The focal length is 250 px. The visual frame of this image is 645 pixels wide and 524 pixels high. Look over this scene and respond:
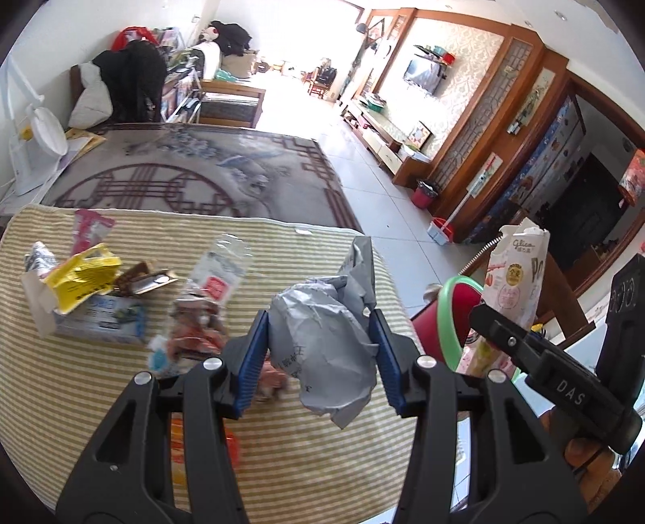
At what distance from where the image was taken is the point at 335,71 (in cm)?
388.4

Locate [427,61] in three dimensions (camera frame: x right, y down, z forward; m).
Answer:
(1.350, -2.420, 2.231)

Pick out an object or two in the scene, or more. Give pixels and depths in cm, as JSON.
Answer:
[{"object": "patterned rug", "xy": [193, 169], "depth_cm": 44.3}, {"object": "wall-mounted television", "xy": [427, 76], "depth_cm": 229.3}]

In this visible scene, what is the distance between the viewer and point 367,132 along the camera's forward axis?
295.2 cm

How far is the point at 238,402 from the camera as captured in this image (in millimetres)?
63

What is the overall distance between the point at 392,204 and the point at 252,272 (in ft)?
6.880

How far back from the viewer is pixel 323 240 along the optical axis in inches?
17.08

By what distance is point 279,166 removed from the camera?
552 millimetres

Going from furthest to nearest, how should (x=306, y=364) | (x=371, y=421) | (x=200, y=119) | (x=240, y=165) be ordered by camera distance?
(x=200, y=119)
(x=240, y=165)
(x=371, y=421)
(x=306, y=364)

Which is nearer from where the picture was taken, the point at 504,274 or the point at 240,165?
the point at 504,274

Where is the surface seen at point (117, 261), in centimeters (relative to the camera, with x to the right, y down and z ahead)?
(-25.4, 1.1, 23.5)

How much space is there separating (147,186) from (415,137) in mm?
3006

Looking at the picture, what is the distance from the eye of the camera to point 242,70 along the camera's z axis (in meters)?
2.359

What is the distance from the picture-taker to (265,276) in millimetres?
344

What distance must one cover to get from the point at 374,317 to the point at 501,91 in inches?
104.76

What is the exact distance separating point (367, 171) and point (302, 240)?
232.2 centimetres

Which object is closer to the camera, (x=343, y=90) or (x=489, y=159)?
(x=489, y=159)

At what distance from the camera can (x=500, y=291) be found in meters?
0.135
